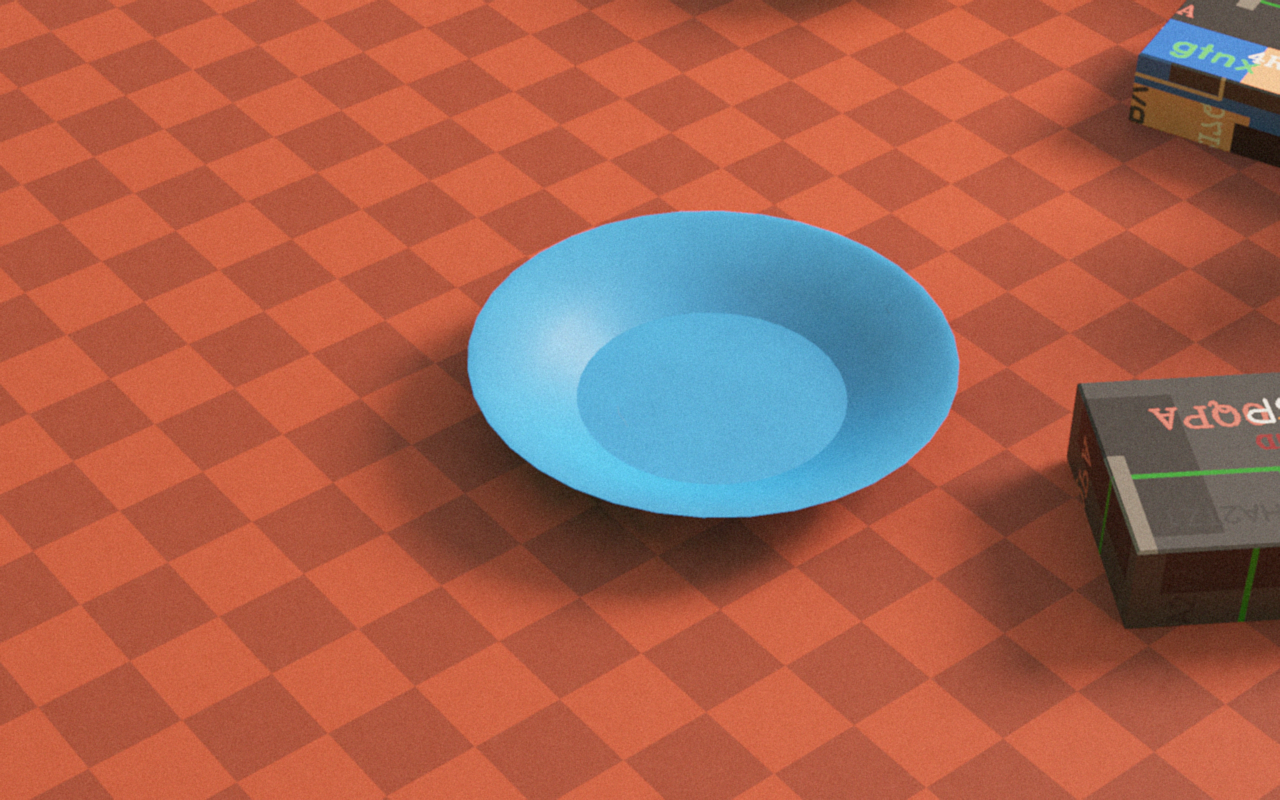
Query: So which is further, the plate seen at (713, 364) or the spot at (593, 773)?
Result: The plate seen at (713, 364).
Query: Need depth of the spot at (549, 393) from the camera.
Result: 76.2 cm.
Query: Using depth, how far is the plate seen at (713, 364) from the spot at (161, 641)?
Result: 19.3 cm.
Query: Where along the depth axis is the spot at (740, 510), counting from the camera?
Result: 70.3 cm.
